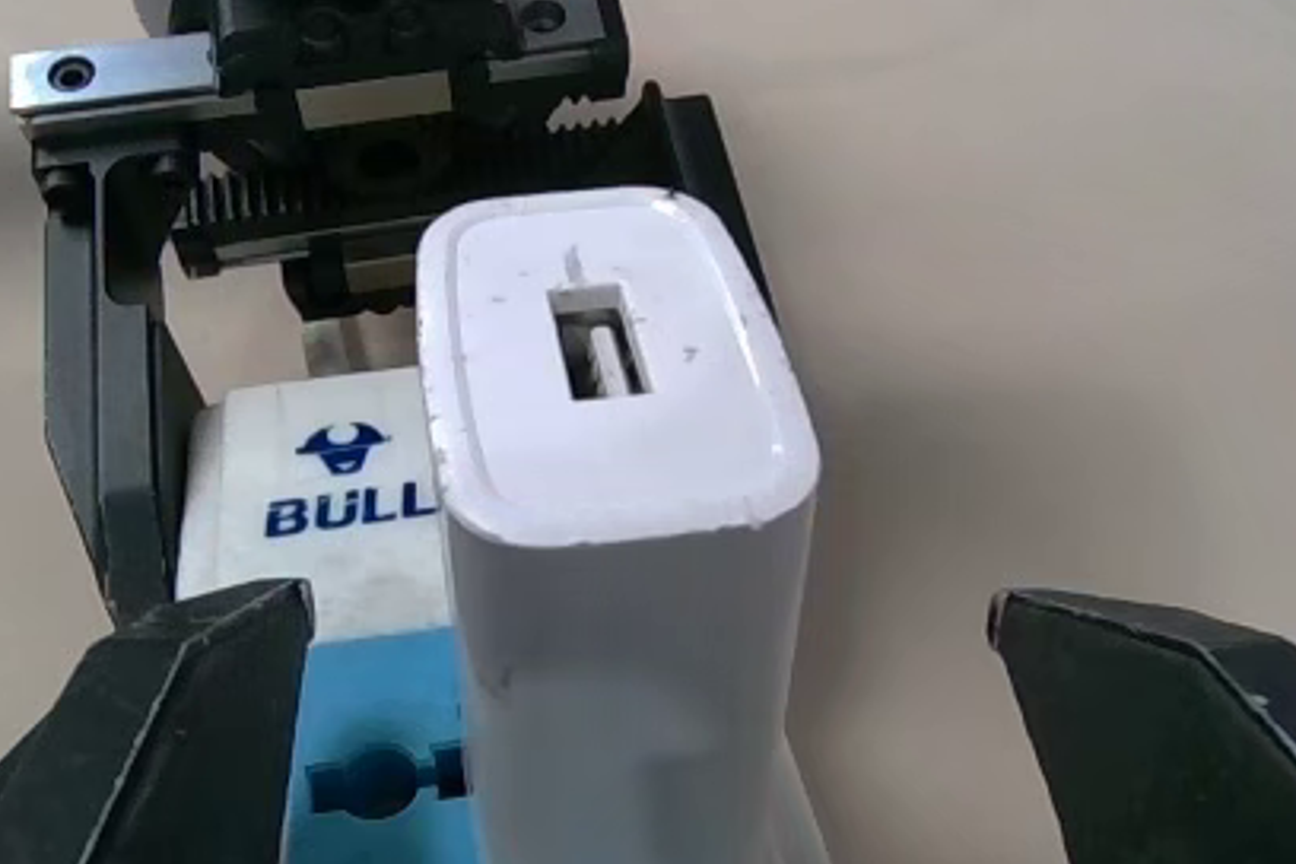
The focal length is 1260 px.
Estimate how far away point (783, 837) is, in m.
0.114
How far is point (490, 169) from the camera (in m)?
0.176
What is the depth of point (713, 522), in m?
0.081
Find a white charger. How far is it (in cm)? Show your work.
Pixel: (614, 576)
Endpoints: (453, 587), (809, 544)
Apparent size = √((809 − 453)² + (587 − 544)²) = 359 px
True size ≈ 2.4 cm
Distance from the camera = focal length × true size / apparent size = 1260 × 2.4 / 359 = 8.4 cm
